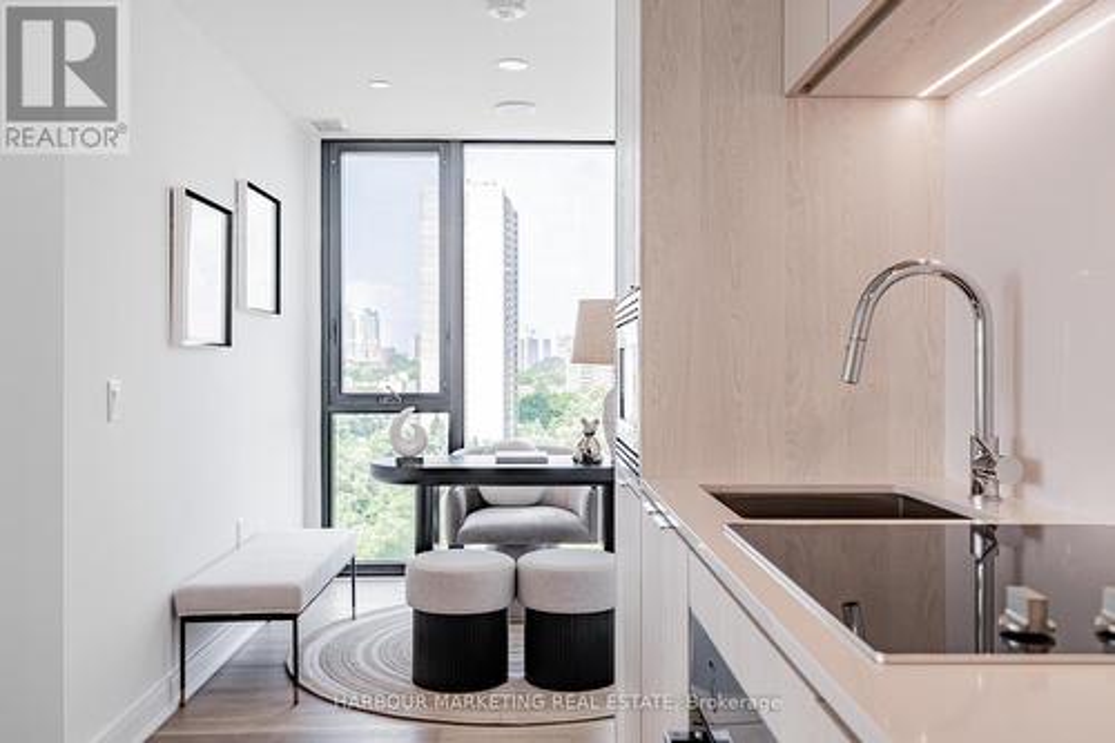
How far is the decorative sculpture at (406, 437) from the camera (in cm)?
405.1
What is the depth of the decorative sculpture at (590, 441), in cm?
405.9
